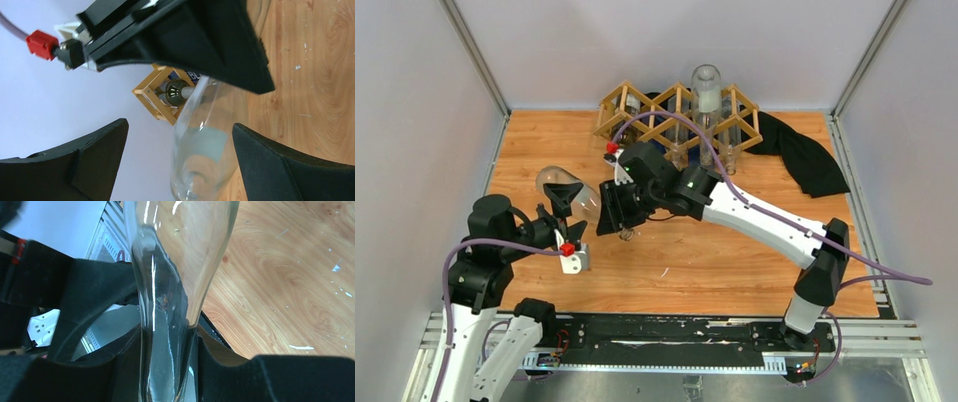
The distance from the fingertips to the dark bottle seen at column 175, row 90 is 305 mm.
